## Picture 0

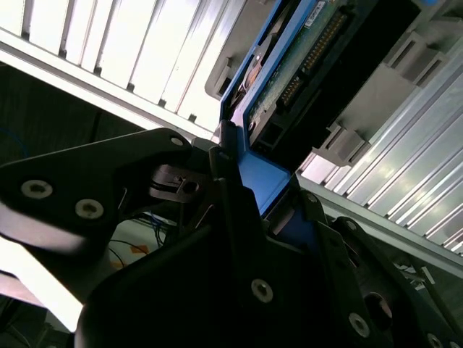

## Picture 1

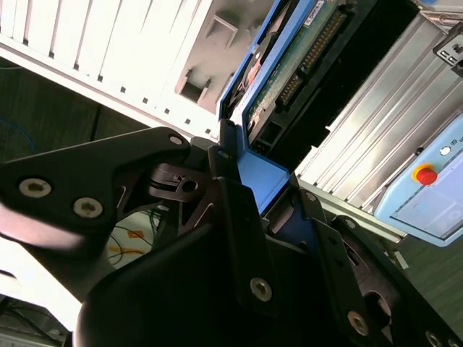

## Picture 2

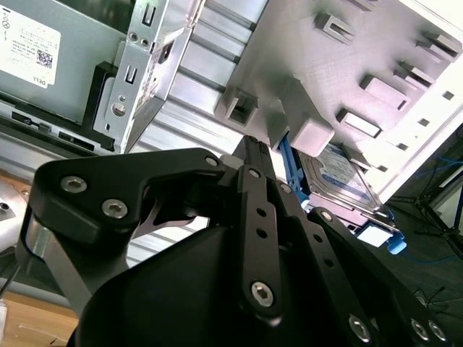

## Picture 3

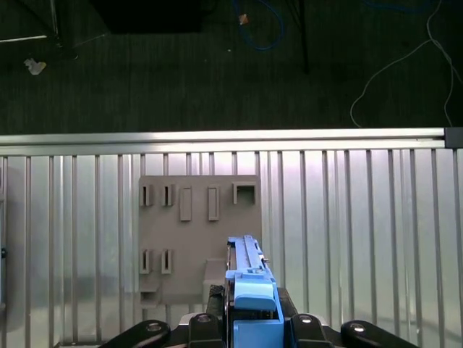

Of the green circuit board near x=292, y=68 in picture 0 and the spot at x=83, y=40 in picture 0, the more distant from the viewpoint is the spot at x=83, y=40 in picture 0.
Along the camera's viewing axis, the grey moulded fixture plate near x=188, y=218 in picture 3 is 18.8 inches out.
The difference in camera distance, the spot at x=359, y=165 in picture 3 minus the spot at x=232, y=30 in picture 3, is -32.5 inches.
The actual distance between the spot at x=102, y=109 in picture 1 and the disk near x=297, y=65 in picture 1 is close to 55.4 inches.
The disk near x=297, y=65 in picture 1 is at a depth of 4.8 inches.
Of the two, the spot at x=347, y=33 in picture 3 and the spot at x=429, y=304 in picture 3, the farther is the spot at x=347, y=33 in picture 3.
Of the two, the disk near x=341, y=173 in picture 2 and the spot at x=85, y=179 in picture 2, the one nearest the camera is the spot at x=85, y=179 in picture 2.
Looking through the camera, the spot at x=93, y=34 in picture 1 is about 17.3 inches away.
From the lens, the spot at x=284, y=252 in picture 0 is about 3.5 inches away.
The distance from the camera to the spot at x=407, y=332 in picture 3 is 19.7 inches.
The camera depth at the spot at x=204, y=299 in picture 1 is 2.6 inches.
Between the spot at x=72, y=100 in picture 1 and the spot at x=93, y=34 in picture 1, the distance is 41.3 inches.
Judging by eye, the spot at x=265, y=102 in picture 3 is 52.3 inches from the camera.
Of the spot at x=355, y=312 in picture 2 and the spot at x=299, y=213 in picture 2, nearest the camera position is the spot at x=355, y=312 in picture 2.
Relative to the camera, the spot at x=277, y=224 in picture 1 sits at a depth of 5.1 inches.
